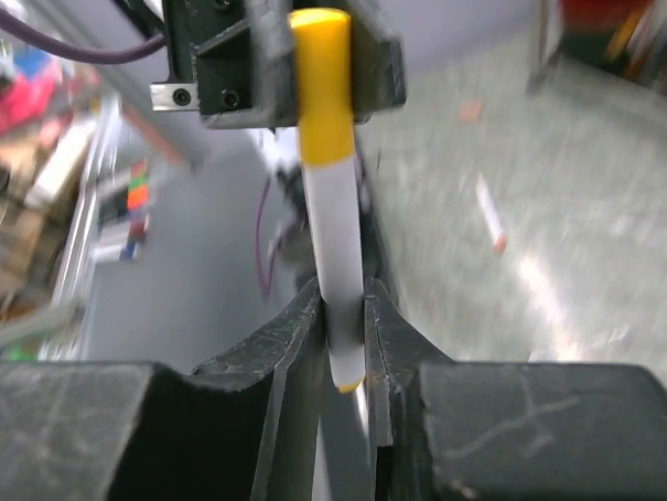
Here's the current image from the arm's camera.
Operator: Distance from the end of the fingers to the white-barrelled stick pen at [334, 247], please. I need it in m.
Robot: 0.037 meters
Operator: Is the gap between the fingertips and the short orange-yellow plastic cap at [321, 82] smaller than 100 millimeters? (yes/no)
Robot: yes
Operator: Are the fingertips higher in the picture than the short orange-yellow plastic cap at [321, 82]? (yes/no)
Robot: no
